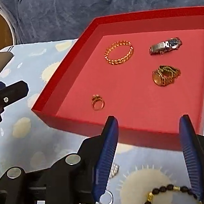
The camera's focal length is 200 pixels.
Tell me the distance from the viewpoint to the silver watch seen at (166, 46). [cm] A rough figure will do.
31 cm
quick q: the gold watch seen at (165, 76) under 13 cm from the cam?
no
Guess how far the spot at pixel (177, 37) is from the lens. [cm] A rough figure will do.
32 cm
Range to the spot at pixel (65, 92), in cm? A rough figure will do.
36 cm
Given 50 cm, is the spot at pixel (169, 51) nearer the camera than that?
yes
